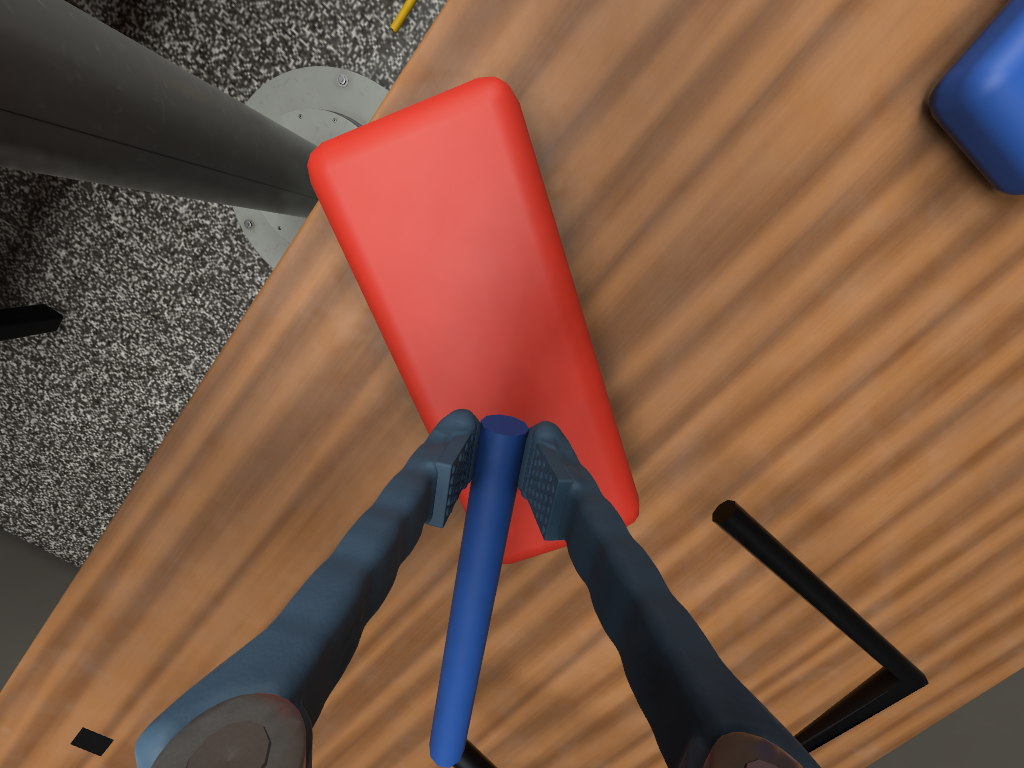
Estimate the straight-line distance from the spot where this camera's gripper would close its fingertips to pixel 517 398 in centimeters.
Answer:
11.6

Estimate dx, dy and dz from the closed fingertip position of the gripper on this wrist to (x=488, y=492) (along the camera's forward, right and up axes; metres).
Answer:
(-0.010, -0.004, -0.016)

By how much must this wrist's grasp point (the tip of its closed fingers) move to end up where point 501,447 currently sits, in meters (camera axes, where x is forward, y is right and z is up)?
(-0.017, 0.001, 0.004)

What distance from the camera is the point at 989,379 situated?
0.384 meters

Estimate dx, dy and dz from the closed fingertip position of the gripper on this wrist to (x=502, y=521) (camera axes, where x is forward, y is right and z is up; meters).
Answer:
(-0.003, 0.001, -0.030)

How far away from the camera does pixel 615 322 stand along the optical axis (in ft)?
1.165

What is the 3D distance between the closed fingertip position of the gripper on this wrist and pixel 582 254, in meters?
0.220

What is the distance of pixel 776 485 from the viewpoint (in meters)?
0.413

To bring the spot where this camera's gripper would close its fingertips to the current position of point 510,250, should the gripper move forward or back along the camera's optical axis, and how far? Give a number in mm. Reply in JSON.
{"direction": "forward", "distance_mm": 83}

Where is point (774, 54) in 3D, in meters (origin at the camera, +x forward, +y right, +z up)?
(0.297, 0.192, 0.240)

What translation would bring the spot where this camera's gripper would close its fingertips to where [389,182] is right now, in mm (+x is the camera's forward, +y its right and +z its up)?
(69, -68, 149)

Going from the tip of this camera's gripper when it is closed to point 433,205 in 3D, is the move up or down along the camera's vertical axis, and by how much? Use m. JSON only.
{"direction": "up", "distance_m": 0.137}

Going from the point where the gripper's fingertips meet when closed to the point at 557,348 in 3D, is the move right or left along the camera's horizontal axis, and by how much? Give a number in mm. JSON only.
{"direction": "right", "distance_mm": 37}

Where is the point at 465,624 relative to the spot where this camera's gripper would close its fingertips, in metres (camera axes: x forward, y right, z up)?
(0.013, -0.016, -0.082)

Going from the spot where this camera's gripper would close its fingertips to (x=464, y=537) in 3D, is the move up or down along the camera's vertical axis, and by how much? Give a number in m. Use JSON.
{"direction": "down", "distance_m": 0.039}

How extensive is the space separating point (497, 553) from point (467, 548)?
13mm

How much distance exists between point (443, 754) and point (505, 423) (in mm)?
190

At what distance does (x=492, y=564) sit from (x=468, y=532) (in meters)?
0.018

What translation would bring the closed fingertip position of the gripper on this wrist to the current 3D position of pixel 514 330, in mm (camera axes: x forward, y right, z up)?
(99, 7, 64)

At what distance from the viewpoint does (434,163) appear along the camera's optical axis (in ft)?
0.791
